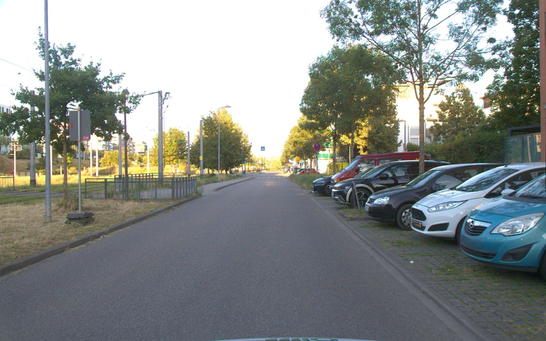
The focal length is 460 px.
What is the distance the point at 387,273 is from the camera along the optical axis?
21.9ft

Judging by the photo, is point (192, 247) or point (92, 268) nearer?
point (92, 268)

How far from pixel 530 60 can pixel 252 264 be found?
2173 cm

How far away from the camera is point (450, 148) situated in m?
25.8

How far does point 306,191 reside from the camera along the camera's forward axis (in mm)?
28124

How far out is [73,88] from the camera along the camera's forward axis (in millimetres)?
14336

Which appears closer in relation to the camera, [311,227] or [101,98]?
[311,227]

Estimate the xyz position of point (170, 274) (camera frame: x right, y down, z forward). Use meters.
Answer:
(-1.54, 1.47, 6.62)

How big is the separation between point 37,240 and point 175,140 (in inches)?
2825

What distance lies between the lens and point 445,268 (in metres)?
6.76

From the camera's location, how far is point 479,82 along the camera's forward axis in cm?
1503

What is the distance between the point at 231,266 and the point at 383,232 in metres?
4.47

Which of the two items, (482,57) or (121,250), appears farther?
(482,57)

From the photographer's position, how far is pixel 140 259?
25.4 ft

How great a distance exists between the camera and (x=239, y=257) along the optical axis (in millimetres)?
7858

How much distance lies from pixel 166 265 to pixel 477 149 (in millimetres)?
19130

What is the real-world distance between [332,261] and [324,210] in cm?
868

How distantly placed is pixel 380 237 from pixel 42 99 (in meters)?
10.8

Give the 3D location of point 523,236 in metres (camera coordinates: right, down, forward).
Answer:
(3.11, 0.83, 5.81)

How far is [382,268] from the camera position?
706 centimetres

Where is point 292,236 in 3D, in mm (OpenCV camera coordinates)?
(328, 1451, 10223)

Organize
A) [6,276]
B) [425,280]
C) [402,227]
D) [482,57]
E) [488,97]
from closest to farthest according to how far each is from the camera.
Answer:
[425,280], [6,276], [402,227], [482,57], [488,97]

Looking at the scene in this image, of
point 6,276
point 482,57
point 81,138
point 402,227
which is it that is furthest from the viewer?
point 482,57
